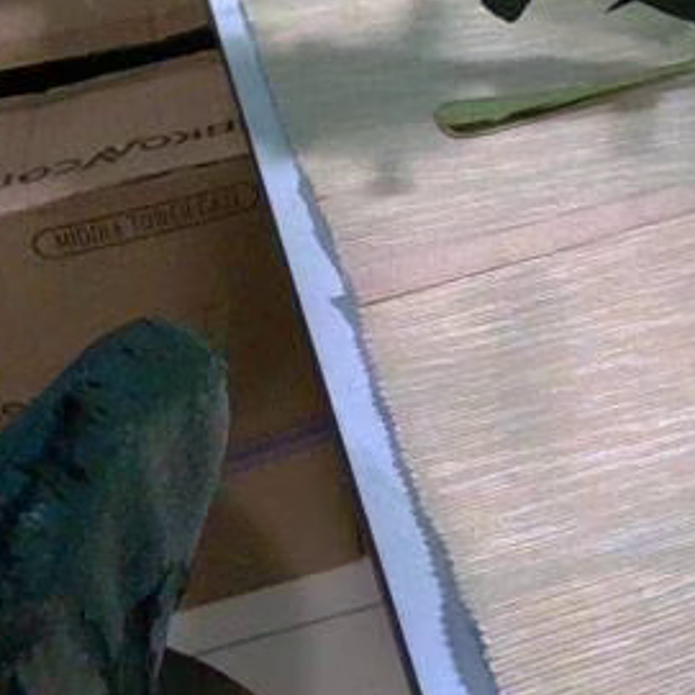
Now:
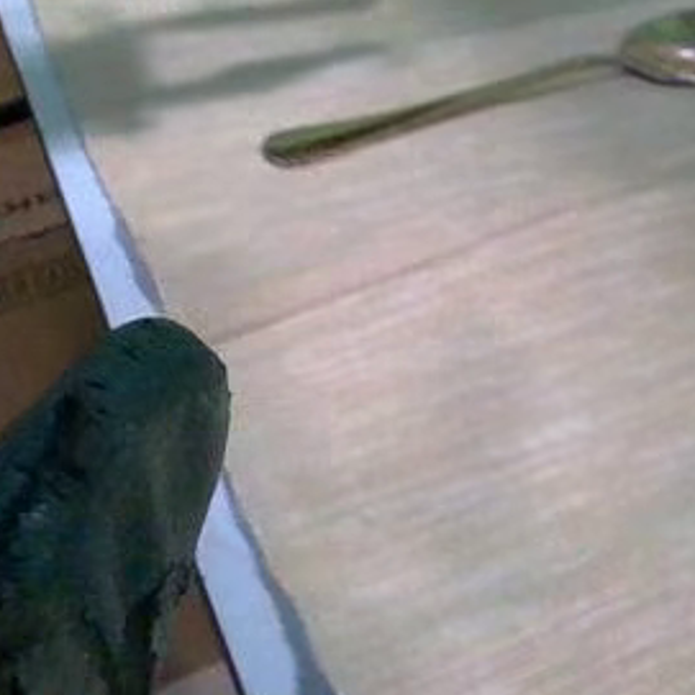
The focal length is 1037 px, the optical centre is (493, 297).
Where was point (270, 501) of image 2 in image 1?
[427, 449]
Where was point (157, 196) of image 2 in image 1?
[338, 158]
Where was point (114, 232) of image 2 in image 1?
[298, 188]
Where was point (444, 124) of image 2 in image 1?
[605, 106]
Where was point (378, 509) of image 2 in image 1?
[522, 467]
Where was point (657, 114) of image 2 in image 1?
out of view
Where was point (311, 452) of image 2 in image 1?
[465, 409]
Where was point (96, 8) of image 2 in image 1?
out of view
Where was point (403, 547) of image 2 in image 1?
[542, 504]
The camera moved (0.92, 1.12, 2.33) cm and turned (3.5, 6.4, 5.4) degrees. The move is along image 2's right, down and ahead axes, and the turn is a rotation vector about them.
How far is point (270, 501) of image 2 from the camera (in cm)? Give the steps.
Same point in image 1: (427, 449)
Lens distortion: small
With the camera's turn undone = (427, 449) rotated by (-3.5, -6.4, -5.4) degrees = (326, 528)
Disparity in x = 326 - 270 = 56 px
Pixels from centre = 326 - 493 = -167 px
Depth = (focal length × move right - pixels from centre × move ahead) / disparity = (1037 × 0.92 - (-167) × 2.33) / 56 = (954.04 - (-389.11)) / 56 = 1343.15 / 56 = 24.0 cm
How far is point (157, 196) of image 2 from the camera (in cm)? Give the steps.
Same point in image 1: (338, 158)
Lens distortion: small
With the camera's turn undone = (338, 158) rotated by (-3.5, -6.4, -5.4) degrees = (209, 240)
Disparity in x = 209 - 157 = 52 px
Pixels from centre = 209 - 493 = -284 px
Depth = (focal length × move right - pixels from centre × move ahead) / disparity = (1037 × 0.92 - (-284) × 2.33) / 52 = (954.04 - (-661.72)) / 52 = 1615.76 / 52 = 31.1 cm
